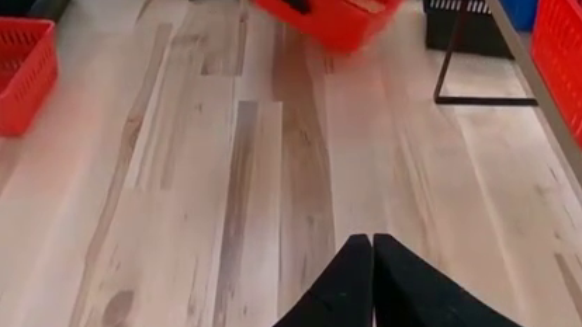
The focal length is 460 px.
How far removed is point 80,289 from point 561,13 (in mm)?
362

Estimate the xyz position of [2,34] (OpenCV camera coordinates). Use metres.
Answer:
(-0.287, -0.128, 0.483)

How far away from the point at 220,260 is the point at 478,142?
0.274 metres

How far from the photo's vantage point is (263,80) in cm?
50.6

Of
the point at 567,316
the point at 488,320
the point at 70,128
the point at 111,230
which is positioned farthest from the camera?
the point at 70,128

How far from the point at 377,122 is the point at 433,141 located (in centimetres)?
5.9

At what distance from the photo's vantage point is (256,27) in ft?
1.895

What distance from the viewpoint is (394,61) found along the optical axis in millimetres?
533

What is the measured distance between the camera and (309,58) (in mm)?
535

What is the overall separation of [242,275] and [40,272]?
5.83 inches

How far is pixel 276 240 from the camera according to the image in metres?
0.366

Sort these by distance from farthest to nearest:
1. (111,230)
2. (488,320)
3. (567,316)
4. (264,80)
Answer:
(264,80) > (111,230) > (567,316) > (488,320)

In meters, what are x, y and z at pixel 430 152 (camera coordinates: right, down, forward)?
(0.136, -0.011, 0.433)

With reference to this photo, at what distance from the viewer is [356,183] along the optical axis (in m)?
0.407

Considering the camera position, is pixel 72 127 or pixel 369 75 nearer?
pixel 72 127

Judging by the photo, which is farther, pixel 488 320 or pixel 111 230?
pixel 111 230

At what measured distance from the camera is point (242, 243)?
0.365 m

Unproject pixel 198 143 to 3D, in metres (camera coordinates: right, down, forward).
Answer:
(-0.085, -0.018, 0.440)

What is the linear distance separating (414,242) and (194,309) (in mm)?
177

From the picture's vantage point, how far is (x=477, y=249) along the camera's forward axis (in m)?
0.359

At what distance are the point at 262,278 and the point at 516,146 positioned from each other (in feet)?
0.932

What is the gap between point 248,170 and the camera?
41.7 centimetres

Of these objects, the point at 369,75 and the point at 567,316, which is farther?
the point at 369,75
